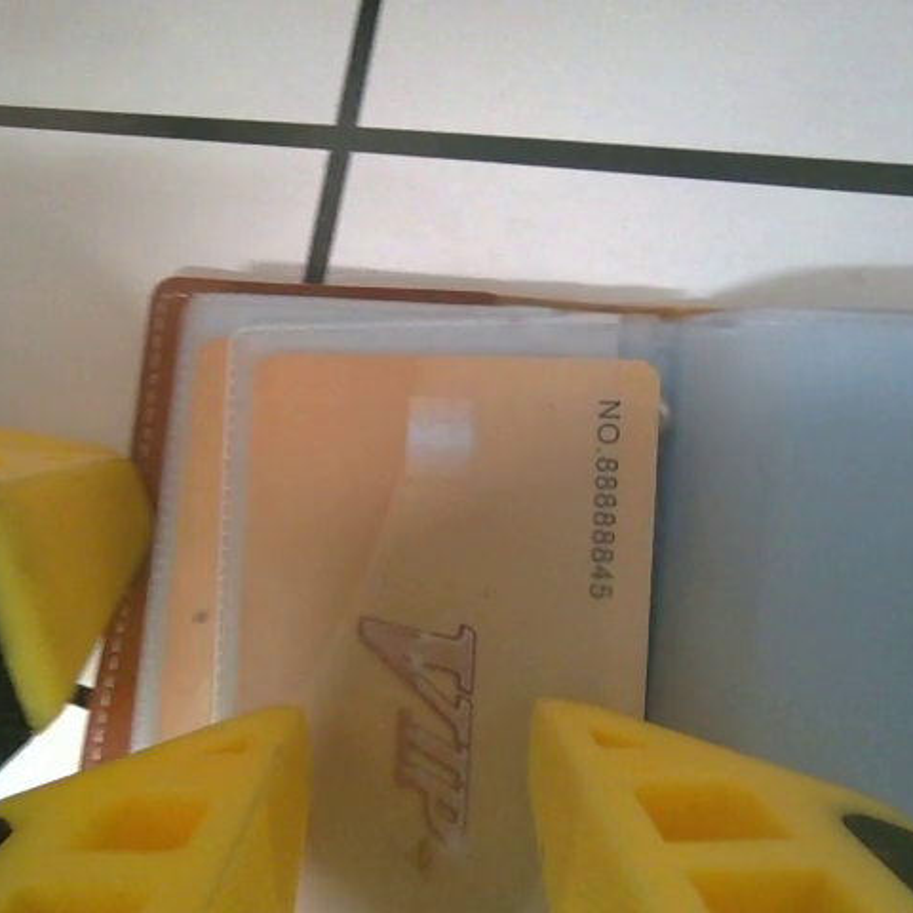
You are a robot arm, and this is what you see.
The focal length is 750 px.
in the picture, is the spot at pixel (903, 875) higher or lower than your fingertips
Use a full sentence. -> The spot at pixel (903, 875) is lower in the picture.
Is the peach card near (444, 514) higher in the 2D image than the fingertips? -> Yes.
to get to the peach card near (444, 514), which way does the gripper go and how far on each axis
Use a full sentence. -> The three-part move needed to put the fingertips on the peach card near (444, 514) is 0.1 in to the right, 0.9 in up and 0.6 in forward.
